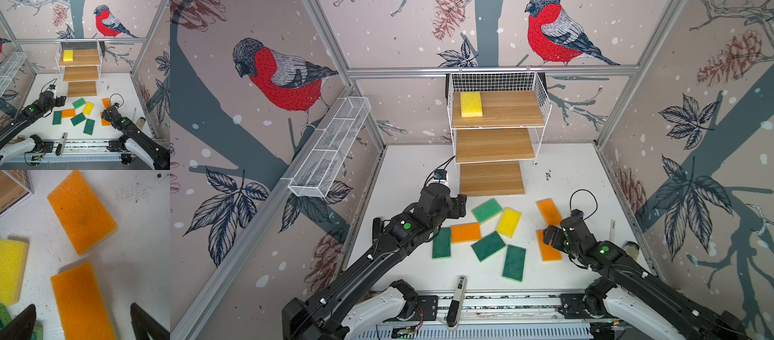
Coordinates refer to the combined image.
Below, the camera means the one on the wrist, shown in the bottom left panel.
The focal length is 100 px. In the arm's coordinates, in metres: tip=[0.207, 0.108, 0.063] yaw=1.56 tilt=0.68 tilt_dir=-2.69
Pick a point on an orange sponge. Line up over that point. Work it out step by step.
Orange sponge: pixel (75, 284)
Spot straight below the gripper: (91, 296)
Offset right in the image ≈ -0.024 m
Offset up in the image ≈ 0.013 m
Image right, in the arm's axes = (cos(yaw), sin(yaw)) = (cos(1.56), sin(1.56)) = (0.011, 1.000)
Image up, in the arm's axes = (-sin(yaw), cos(yaw)) = (-1.000, 0.011)
Move = offset right × image right + offset up × image up = -0.024 × (0.011, 1.000) + 0.013 × (-1.000, 0.011) = (-0.013, -0.024) m
Goal = tip + move = (0.207, 0.108) + (-0.013, -0.024) = (0.194, 0.084) m
Length of the move = √((-0.013)² + (-0.024)²) = 0.027 m
Lined up before the move (within 0.02 m)? 0.027 ≥ 0.02, so no
